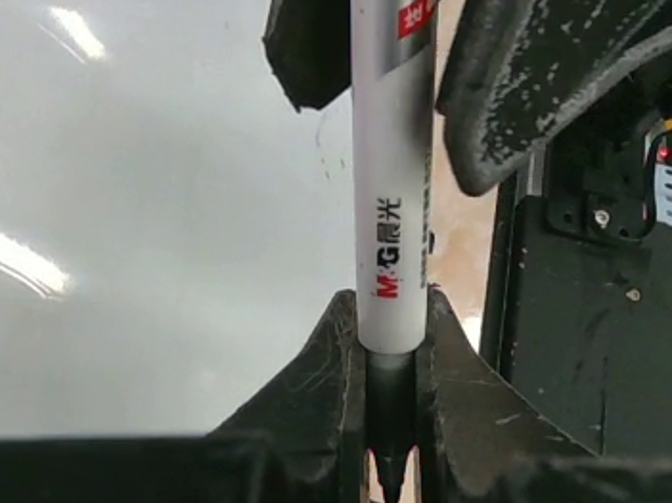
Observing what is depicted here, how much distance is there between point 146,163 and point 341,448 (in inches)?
9.88

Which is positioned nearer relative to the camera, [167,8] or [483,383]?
[483,383]

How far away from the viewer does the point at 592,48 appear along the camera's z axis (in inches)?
3.15

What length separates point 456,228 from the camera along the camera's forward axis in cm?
46.3

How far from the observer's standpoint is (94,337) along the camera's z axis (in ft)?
0.94

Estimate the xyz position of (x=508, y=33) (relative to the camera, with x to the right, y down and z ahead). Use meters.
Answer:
(0.017, -0.022, 0.073)

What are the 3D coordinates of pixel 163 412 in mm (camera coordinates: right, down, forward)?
(-67, 63, 303)

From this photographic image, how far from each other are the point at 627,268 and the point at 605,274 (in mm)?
17

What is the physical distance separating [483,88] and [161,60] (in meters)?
0.27

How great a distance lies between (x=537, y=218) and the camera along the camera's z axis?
47.1 cm

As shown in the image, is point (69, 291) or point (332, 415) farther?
point (69, 291)

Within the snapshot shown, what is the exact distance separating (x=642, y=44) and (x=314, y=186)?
0.980 ft

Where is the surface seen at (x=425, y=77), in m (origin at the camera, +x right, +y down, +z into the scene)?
(0.011, -0.021, 0.088)

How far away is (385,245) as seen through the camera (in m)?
0.10

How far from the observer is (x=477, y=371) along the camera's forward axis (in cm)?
10.0

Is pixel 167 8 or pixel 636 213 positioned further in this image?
pixel 636 213

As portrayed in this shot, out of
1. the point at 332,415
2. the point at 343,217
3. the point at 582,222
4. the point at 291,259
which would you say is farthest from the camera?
the point at 582,222

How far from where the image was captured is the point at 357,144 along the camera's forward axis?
3.62 inches

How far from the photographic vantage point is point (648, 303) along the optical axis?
0.47m

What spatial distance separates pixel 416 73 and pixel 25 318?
0.724ft

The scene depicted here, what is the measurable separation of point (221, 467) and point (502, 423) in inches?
1.98

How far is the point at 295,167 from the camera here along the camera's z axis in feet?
1.22

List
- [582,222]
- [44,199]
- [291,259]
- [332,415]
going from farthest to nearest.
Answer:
[582,222] > [291,259] > [44,199] > [332,415]
